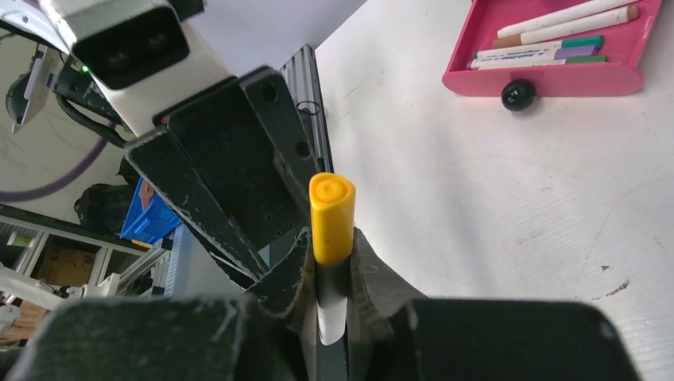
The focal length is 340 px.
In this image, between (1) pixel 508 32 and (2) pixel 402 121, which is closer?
(1) pixel 508 32

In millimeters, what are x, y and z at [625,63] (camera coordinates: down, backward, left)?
(-99, -258, -219)

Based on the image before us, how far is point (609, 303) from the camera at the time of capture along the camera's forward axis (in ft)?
0.800

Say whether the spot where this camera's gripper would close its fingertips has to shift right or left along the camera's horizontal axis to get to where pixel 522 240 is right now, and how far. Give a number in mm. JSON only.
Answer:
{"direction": "right", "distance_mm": 163}

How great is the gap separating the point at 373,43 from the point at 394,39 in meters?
0.050

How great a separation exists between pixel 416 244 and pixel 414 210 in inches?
1.56

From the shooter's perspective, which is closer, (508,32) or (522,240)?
(522,240)

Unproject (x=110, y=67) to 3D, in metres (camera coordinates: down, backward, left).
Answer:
(-0.053, -0.143, 0.096)

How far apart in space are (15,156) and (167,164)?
2.994 meters

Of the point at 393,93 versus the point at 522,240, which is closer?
the point at 522,240

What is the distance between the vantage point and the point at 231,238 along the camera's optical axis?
17.0 centimetres

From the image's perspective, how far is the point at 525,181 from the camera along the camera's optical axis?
1.044 ft

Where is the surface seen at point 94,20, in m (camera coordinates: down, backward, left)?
(-0.065, -0.127, 0.091)

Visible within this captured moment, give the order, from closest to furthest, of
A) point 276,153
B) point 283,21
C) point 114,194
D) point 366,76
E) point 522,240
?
point 276,153 → point 522,240 → point 366,76 → point 283,21 → point 114,194

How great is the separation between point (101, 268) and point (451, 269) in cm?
290.9

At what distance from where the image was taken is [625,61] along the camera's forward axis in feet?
0.849

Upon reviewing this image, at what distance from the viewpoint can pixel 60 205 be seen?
2426 millimetres

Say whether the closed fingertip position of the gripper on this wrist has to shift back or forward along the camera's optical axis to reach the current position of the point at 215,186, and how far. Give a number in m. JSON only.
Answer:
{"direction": "forward", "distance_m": 0.021}

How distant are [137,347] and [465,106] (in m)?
0.419

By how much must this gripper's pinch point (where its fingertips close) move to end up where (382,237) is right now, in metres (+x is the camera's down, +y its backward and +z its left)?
(0.034, -0.256, -0.054)

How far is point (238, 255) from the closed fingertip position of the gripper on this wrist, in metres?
0.054

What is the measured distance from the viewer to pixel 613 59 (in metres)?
0.294

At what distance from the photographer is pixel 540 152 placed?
319 mm

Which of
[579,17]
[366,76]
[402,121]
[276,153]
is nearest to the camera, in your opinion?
[276,153]

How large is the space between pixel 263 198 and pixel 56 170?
3.000 meters

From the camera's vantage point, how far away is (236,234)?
170mm

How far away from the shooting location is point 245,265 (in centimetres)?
17.2
